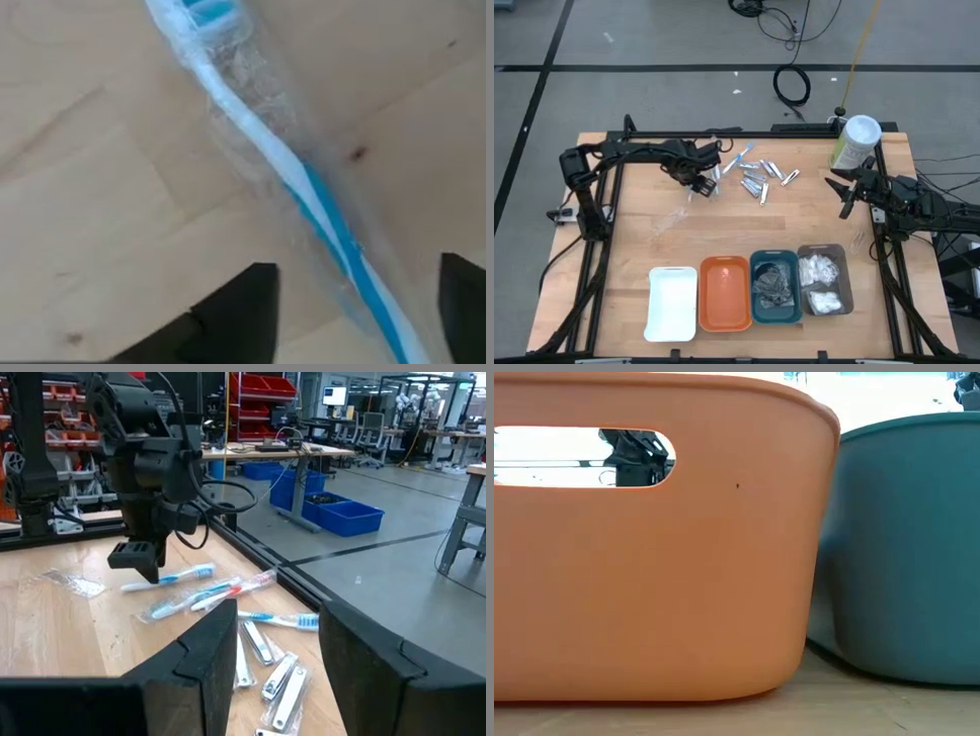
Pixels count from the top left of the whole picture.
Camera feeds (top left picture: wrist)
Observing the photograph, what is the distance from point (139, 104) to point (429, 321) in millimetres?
98

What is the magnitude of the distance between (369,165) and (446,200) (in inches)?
0.86

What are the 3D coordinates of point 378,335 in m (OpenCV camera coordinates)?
(0.038, 0.043, 0.122)

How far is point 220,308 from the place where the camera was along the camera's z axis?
77mm

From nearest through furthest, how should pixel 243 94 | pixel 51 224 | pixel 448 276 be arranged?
1. pixel 448 276
2. pixel 243 94
3. pixel 51 224

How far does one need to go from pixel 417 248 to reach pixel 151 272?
0.247 feet

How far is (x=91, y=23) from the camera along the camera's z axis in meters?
0.125

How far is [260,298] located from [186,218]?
52 mm

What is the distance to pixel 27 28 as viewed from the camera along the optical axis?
0.130 metres

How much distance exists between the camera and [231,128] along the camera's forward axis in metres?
0.121

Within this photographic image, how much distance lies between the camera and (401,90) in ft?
0.355

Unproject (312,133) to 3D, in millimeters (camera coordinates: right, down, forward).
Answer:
(18, -12, 116)

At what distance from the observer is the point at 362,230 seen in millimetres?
117

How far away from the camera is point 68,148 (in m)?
0.134

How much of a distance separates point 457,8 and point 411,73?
0.018 m

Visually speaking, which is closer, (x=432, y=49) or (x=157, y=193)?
(x=432, y=49)

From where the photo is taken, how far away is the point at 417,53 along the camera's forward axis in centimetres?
10.5

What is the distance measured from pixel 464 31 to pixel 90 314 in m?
0.130

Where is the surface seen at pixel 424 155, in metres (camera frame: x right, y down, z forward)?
(0.046, -0.007, 0.110)

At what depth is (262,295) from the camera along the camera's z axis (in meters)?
0.084

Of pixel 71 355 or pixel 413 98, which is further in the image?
pixel 71 355

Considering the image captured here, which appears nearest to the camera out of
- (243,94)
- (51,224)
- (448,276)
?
(448,276)

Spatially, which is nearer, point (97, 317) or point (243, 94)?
point (243, 94)
